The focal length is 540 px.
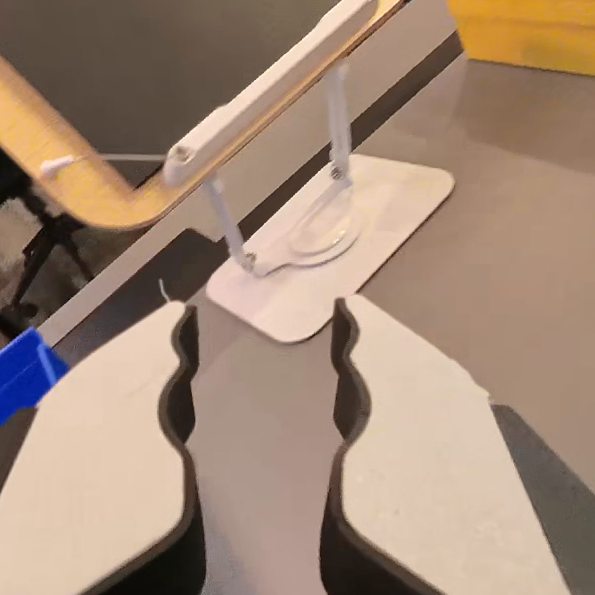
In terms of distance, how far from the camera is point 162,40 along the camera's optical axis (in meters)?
0.396

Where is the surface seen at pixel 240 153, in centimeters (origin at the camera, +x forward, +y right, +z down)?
(74.2, -7.9, -18.6)

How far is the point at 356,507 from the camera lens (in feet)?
0.237

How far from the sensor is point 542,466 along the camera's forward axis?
8.1 centimetres

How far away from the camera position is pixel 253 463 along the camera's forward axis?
1.280 feet

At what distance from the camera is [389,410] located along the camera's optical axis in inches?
3.57

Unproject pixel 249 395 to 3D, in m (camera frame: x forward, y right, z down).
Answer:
(0.437, -0.041, 0.083)

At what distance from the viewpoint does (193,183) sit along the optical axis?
0.382 metres

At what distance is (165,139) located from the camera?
0.377 meters

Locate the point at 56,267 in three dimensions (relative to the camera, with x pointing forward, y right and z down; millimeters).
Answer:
(2375, -1080, -117)

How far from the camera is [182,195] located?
0.379m

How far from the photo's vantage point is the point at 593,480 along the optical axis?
0.967 ft
